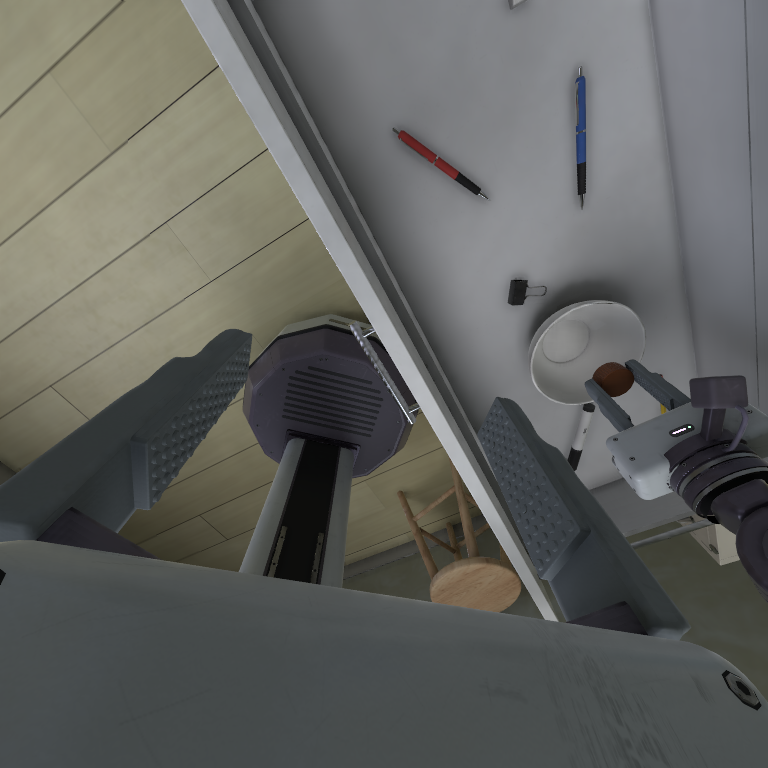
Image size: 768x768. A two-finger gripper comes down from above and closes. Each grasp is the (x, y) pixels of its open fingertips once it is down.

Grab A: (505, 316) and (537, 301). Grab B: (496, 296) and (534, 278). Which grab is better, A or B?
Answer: B

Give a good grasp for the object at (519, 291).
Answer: [[502, 291], [529, 290]]

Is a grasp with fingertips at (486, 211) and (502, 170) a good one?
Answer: No

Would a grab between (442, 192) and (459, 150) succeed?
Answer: Yes

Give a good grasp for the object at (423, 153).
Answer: [[435, 180], [451, 151]]

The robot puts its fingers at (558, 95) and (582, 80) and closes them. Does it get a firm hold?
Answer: No

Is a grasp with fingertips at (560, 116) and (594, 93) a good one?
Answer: Yes

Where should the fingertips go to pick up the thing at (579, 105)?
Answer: [[565, 148], [591, 140]]

